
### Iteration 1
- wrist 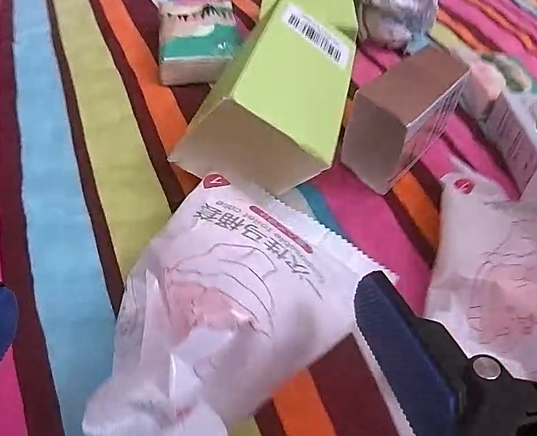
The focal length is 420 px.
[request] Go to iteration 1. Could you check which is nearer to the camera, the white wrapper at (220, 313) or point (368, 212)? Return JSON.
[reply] {"answer": "white wrapper at (220, 313)"}

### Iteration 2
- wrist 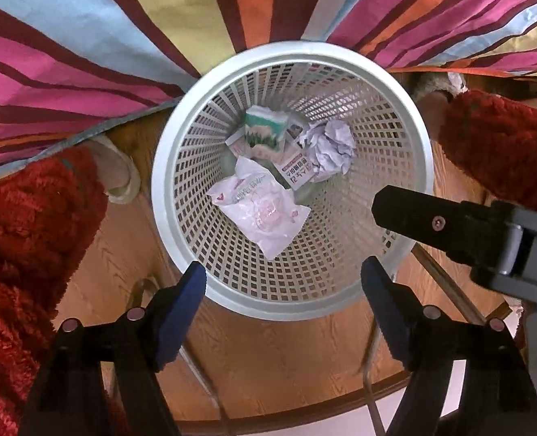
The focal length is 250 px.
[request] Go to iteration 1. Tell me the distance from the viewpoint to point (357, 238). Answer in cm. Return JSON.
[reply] {"answer_cm": 18.5}
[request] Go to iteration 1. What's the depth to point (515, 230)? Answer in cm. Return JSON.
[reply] {"answer_cm": 15.5}

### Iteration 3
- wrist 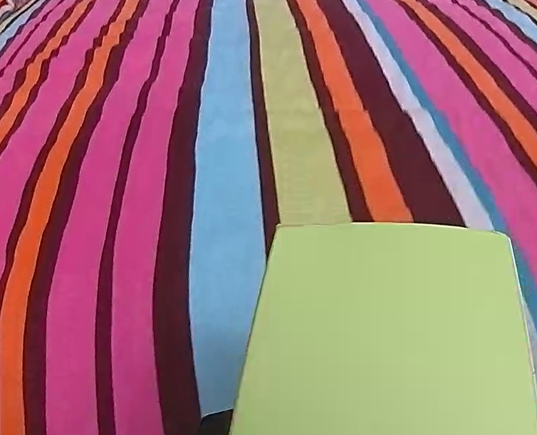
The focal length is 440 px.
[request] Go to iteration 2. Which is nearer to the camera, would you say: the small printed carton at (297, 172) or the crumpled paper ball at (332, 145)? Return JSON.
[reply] {"answer": "crumpled paper ball"}
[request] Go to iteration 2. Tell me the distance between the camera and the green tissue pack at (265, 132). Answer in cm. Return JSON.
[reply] {"answer_cm": 32.0}
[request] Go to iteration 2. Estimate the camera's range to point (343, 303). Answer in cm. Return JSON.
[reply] {"answer_cm": 23.1}
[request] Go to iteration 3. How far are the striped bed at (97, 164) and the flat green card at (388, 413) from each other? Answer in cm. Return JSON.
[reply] {"answer_cm": 19.8}
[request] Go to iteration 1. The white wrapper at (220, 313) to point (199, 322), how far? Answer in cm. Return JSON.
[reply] {"answer_cm": 0.6}
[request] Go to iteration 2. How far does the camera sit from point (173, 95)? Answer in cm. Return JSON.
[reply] {"answer_cm": 21.3}
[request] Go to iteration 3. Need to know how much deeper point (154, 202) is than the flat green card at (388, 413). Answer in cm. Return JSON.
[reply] {"answer_cm": 12.4}
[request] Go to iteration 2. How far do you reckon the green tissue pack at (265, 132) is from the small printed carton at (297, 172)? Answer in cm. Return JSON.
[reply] {"answer_cm": 7.1}
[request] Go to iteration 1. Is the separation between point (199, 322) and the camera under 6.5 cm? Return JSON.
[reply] {"answer": false}
